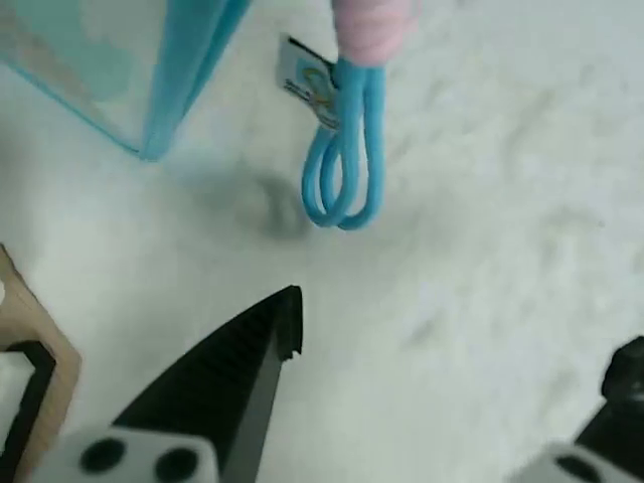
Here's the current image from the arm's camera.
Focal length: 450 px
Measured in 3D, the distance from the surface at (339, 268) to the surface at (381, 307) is 0.03 meters.
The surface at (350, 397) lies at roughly 0.19 meters from the camera.
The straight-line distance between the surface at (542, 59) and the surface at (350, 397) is 0.20 meters.
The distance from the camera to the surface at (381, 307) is 0.21 meters.
